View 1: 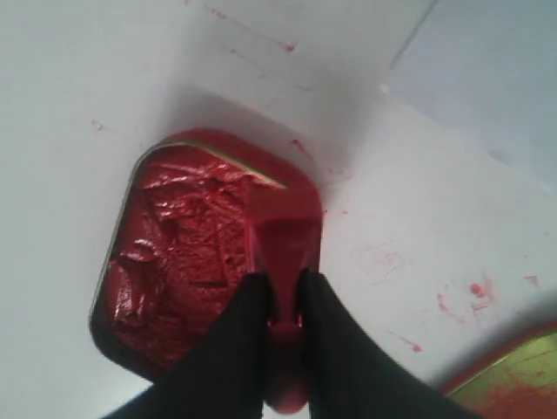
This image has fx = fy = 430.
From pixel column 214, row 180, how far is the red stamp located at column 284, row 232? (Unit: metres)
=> The direct distance between pixel column 214, row 180 and the red stamp located at column 284, row 232 works out to 0.076 m.
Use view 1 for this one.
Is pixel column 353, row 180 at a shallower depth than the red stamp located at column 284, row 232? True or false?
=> False.
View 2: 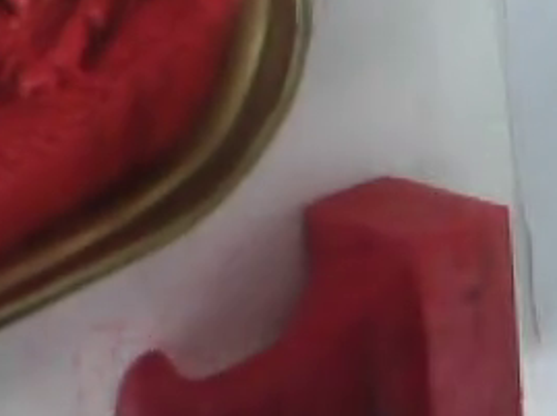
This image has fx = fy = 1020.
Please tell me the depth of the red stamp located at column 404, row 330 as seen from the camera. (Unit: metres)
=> The depth of the red stamp located at column 404, row 330 is 0.122 m.
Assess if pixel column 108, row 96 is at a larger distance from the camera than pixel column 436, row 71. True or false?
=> False.
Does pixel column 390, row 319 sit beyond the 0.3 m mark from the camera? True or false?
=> False.
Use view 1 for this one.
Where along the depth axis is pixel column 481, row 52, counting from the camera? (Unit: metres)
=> Pixel column 481, row 52 sits 0.152 m from the camera.
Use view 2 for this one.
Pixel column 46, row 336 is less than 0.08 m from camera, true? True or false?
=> False.
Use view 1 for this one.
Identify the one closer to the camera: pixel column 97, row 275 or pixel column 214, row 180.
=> Looking at pixel column 97, row 275 and pixel column 214, row 180, the camera sits closer to pixel column 214, row 180.
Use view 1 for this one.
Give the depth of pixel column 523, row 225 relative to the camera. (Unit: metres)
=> The range from the camera to pixel column 523, row 225 is 0.174 m.
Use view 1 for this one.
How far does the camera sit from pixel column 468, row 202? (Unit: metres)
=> Looking through the camera, pixel column 468, row 202 is about 0.175 m away.
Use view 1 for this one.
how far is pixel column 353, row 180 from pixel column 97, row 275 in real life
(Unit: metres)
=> Measured point to point, pixel column 97, row 275 and pixel column 353, row 180 are 0.150 m apart.
